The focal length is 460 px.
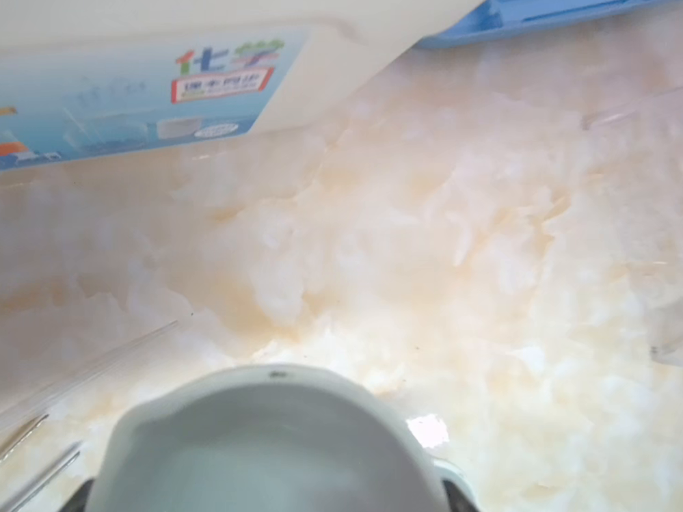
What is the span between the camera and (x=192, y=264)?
0.20 meters

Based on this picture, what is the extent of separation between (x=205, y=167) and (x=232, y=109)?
0.06m

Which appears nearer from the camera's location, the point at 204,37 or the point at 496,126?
the point at 204,37

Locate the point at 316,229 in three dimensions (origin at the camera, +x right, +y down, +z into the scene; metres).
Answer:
(-0.014, -0.012, 0.225)

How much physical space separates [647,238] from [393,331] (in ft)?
0.53

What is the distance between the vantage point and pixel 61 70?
0.295 feet

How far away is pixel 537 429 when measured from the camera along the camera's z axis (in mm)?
261

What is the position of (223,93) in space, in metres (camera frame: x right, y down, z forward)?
(-0.037, -0.047, 0.135)

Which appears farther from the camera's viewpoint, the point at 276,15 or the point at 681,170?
the point at 681,170

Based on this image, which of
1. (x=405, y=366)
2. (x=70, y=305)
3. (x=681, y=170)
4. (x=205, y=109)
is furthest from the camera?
(x=681, y=170)

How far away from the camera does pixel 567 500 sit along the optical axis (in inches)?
10.42

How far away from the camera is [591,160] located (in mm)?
283

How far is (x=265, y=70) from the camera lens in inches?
4.89

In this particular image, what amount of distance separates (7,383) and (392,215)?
0.622 ft

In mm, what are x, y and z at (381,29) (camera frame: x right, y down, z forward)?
(9, -53, 117)

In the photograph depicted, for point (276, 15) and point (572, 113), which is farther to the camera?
point (572, 113)

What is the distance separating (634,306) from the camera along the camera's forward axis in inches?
11.32

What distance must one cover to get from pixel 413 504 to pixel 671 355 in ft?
0.86

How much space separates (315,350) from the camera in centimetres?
22.2

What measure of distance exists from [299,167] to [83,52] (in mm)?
143

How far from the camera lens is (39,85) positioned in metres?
0.09

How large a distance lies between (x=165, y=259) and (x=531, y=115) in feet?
0.69

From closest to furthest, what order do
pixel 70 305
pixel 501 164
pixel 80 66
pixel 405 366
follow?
pixel 80 66 < pixel 70 305 < pixel 405 366 < pixel 501 164
